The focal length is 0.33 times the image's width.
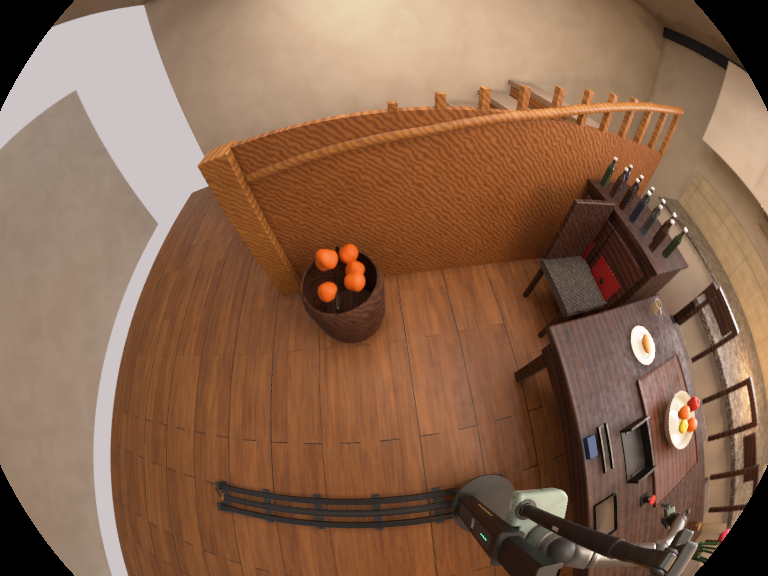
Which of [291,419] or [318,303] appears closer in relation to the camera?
[291,419]

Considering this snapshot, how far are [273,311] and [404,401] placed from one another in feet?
4.596

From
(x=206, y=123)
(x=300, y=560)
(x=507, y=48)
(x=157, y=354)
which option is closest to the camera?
(x=300, y=560)

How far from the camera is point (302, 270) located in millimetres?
2099

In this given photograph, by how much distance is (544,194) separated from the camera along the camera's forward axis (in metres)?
1.589

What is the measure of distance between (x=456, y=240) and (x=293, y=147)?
54.86 inches

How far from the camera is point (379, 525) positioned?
1.181 m

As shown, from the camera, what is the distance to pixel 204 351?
2.007 m

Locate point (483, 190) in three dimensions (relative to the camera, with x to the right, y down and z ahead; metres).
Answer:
(0.679, -0.665, 1.562)

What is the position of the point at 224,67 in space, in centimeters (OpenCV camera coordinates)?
(-148.1, -204.8, 139.0)

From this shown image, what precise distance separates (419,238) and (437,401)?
122.7 centimetres

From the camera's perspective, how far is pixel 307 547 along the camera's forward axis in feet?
3.588

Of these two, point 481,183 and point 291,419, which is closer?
point 481,183

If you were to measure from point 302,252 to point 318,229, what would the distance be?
284 mm

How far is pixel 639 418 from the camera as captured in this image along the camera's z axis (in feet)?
2.420

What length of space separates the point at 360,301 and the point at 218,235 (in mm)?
2321

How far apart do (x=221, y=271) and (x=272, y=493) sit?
2.349 m

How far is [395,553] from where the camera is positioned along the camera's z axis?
1.067 m

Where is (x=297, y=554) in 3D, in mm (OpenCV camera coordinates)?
(-636, 1959, 1050)

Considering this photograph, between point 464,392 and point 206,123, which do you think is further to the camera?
point 206,123

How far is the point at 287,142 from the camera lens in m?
1.153

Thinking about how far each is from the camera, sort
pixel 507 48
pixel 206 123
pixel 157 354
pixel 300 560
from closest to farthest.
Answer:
1. pixel 300 560
2. pixel 507 48
3. pixel 206 123
4. pixel 157 354

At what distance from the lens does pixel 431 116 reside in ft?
3.661
